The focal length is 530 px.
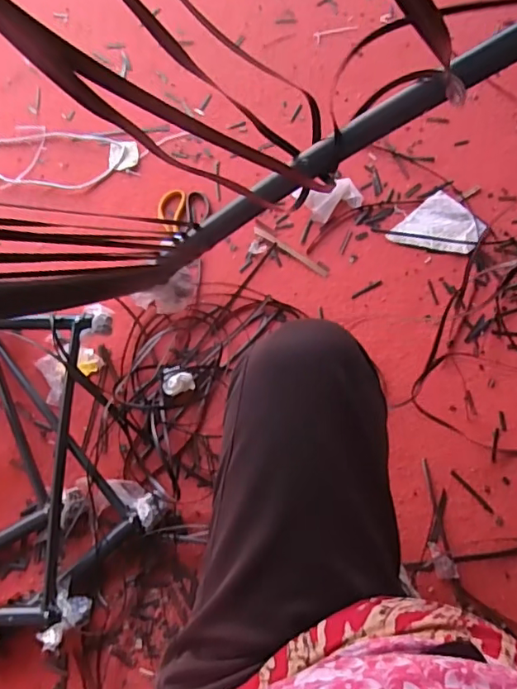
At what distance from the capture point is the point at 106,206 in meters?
1.115

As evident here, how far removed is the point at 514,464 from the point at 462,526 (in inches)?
5.76

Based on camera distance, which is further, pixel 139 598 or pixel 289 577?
pixel 139 598

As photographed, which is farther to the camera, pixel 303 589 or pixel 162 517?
pixel 162 517

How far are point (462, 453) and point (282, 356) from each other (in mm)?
541

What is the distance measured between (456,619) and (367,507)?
110mm

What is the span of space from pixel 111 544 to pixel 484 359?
2.355ft

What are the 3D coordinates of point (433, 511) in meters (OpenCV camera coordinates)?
(0.276, 0.264, 0.840)

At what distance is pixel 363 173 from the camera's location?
114.8cm

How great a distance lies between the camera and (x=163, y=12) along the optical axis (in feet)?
4.645

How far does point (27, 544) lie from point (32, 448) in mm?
155

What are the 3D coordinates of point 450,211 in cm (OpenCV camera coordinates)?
(39.9, -27.6, 110.5)

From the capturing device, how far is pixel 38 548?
0.848m

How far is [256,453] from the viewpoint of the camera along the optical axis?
0.477m

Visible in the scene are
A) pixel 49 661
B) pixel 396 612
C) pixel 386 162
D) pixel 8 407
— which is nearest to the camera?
pixel 396 612

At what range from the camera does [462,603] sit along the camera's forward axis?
811mm

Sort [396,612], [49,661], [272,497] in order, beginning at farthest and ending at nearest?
[49,661] → [272,497] → [396,612]

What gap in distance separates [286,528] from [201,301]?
0.629 meters

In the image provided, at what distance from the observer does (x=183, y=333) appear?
38.49 inches

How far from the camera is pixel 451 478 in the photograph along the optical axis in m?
0.893

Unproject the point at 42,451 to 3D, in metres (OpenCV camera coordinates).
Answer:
(-0.370, 0.183, 0.910)

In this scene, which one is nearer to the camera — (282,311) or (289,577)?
(289,577)

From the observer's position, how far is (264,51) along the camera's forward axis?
4.330 ft
